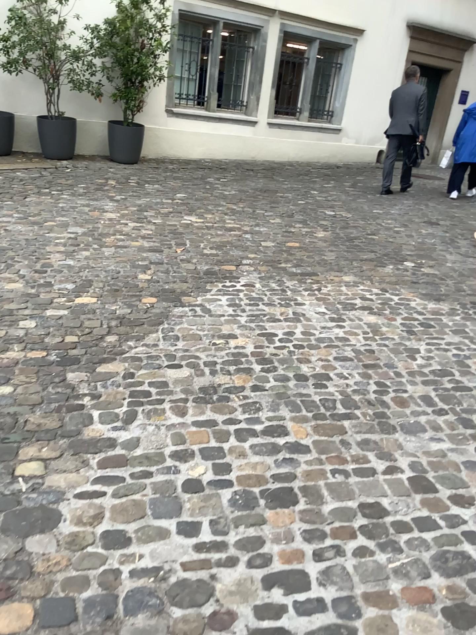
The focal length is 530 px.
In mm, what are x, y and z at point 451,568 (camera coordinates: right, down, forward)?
(644, 774, 1583)

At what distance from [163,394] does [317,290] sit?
67.5 inches

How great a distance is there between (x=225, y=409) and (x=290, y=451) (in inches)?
14.1

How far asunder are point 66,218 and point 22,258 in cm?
121

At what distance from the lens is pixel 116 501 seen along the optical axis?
1.72m

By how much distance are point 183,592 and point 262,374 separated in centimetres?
124

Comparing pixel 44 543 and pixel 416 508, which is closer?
pixel 44 543

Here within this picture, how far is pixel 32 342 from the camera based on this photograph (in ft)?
8.79

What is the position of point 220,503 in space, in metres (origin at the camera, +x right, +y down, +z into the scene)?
(-0.05, 0.64, 1.75)

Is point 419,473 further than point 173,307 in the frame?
No

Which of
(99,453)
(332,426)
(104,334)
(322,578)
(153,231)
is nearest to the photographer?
(322,578)

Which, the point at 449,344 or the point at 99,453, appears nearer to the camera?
the point at 99,453

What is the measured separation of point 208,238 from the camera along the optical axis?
4648mm

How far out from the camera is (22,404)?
2.19 meters

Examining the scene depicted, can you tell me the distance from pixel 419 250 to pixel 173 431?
359 cm

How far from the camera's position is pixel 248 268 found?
4.00m

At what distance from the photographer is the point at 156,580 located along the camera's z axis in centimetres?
146

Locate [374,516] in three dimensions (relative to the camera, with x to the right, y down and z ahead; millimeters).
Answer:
(460, 688, 1764)

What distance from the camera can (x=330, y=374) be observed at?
2.62 m

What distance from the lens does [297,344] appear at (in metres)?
2.88

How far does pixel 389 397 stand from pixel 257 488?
0.94 meters

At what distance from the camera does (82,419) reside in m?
2.12

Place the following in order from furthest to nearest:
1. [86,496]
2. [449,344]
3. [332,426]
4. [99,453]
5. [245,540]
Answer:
[449,344], [332,426], [99,453], [86,496], [245,540]
